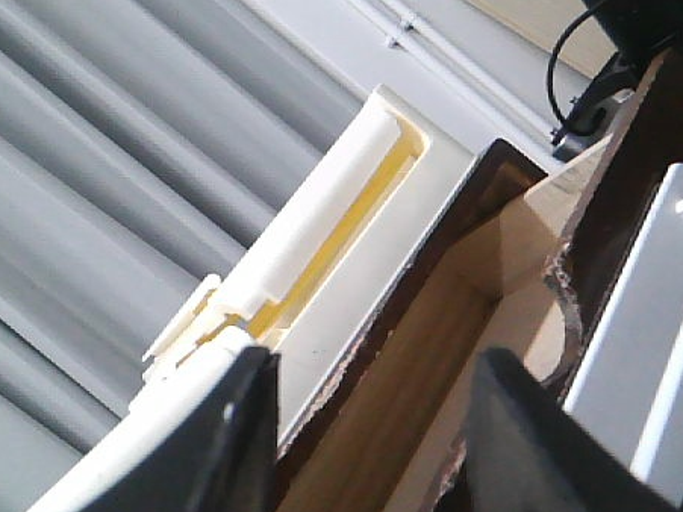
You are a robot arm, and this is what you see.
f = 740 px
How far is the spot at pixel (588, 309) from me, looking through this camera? 9.6in
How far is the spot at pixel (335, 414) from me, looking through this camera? 13.1in
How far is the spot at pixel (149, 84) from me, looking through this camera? 40.0in
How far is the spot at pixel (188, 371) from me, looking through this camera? 12.4in
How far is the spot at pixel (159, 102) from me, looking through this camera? 40.1in
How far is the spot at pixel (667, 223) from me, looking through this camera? 10.3in
